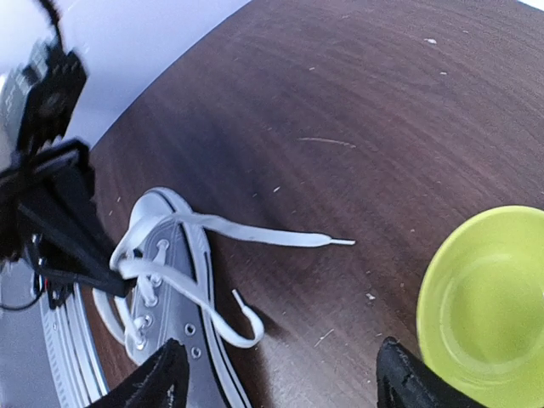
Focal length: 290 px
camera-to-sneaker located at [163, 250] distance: 21.4 cm
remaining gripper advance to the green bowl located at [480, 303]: 4.3 cm
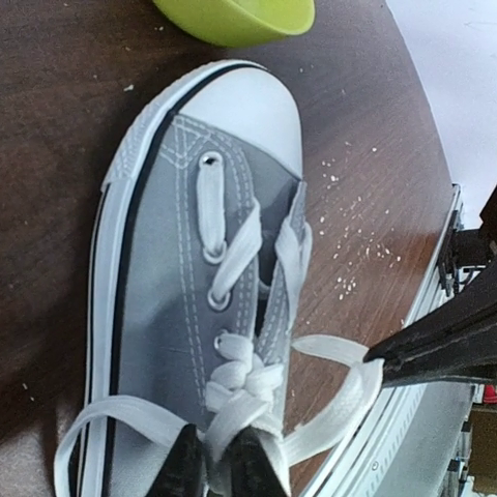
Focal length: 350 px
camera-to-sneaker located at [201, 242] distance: 12.2 cm
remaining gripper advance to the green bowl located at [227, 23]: 10.8 cm
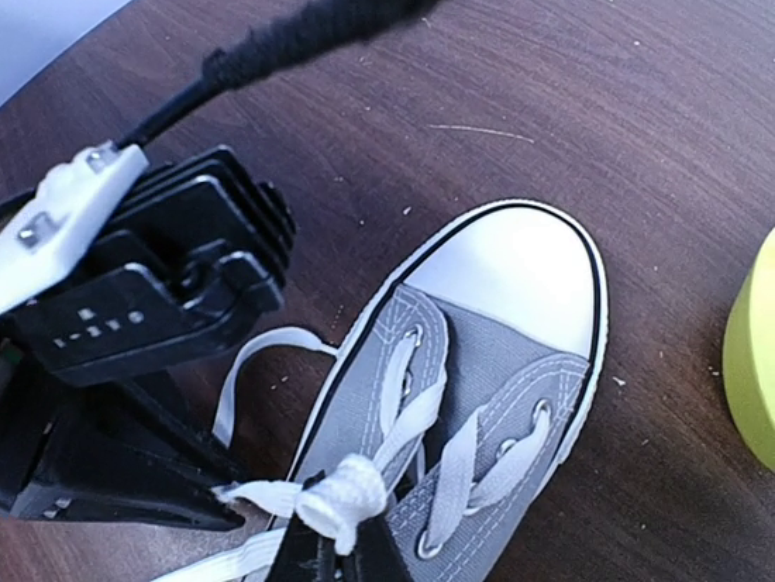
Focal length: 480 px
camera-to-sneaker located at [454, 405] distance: 12.5 cm
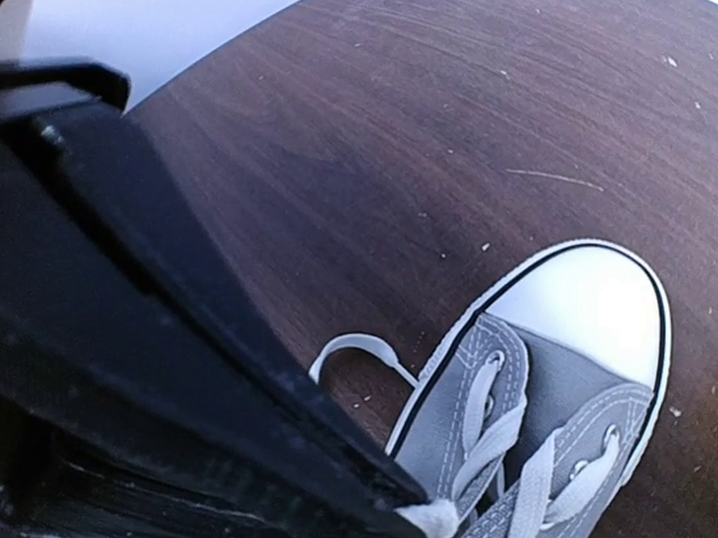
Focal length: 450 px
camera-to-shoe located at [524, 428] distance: 12.7 cm
